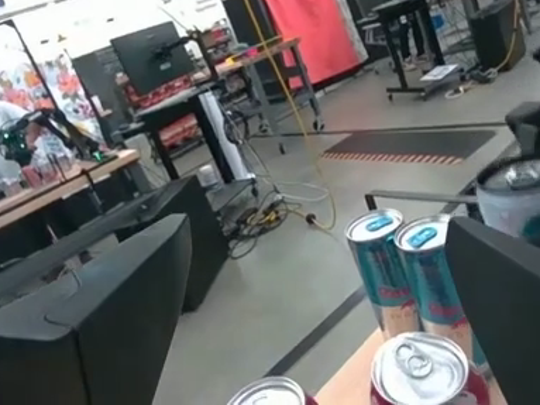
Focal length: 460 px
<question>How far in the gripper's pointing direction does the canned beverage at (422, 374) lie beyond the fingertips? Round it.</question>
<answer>9 centimeters.</answer>
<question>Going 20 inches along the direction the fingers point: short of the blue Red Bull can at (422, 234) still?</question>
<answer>No.</answer>
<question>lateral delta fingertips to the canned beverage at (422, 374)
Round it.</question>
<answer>Right: 7 centimeters.</answer>
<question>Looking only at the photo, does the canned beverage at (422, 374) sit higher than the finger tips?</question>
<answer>No.</answer>
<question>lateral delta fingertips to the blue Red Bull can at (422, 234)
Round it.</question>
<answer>Right: 10 centimeters.</answer>
